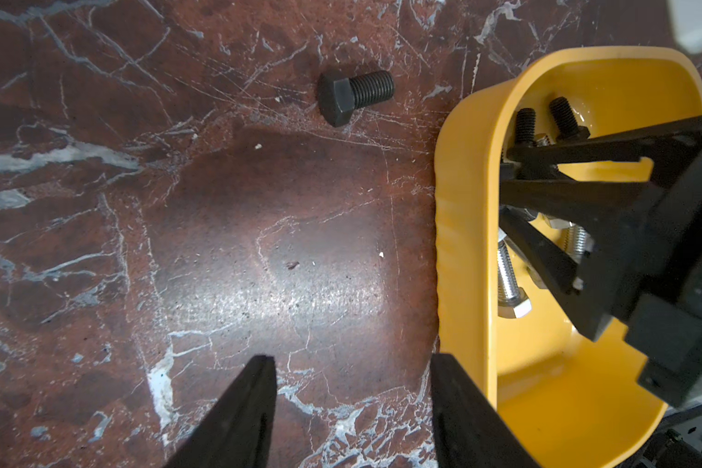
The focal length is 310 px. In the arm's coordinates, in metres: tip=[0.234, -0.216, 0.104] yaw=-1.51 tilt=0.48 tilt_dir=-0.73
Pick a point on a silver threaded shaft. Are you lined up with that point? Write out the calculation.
Silver threaded shaft: pixel (509, 291)
Spot straight below the gripper: (297, 264)
Offset right in the image ≈ 0.142 m
Offset up in the image ≈ -0.030 m
Image right, in the arm's axes = (cos(yaw), sin(yaw)) = (cos(-1.51), sin(-1.51)) = (0.061, -0.998)
Image up, in the arm's axes = (-sin(yaw), cos(yaw)) = (0.998, 0.061)
Move = offset right × image right + offset up × image up = 0.142 × (0.061, -0.998) + (-0.030) × (0.998, 0.061) = (-0.021, -0.144) m
Target = tip + move = (0.234, -0.216) + (-0.021, -0.144) = (0.213, -0.360) m
Distance to move = √((-0.021)² + (-0.144)²) = 0.146 m
Lined up (within 0.02 m)? 0.146 ≥ 0.02, so no
